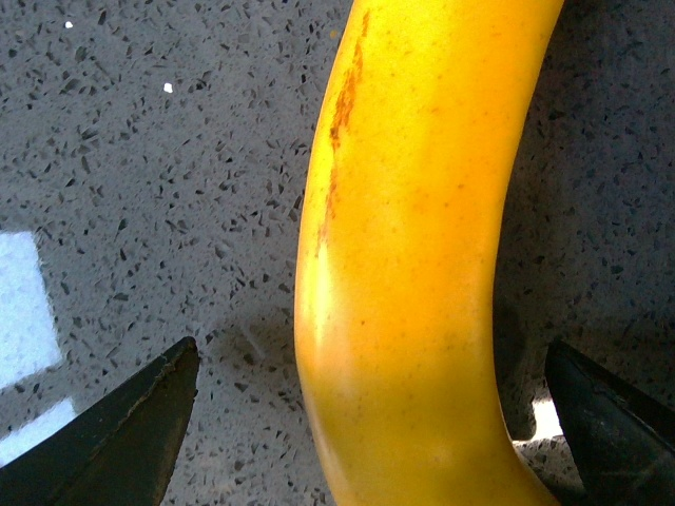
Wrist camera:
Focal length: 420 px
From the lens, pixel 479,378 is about 7 centimetres away.
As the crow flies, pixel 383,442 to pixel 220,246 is 6 centimetres.
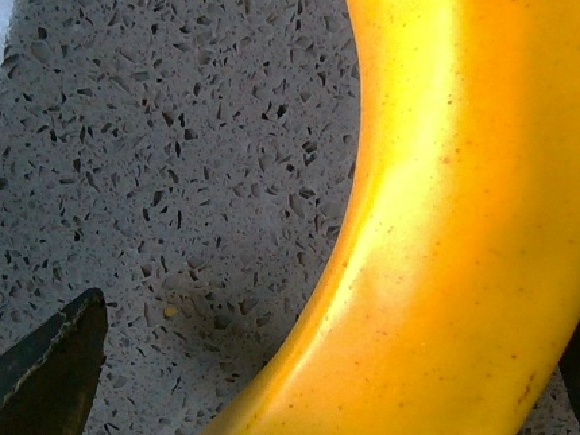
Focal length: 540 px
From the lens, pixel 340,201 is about 10 centimetres away.
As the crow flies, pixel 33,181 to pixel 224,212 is 4 centimetres.
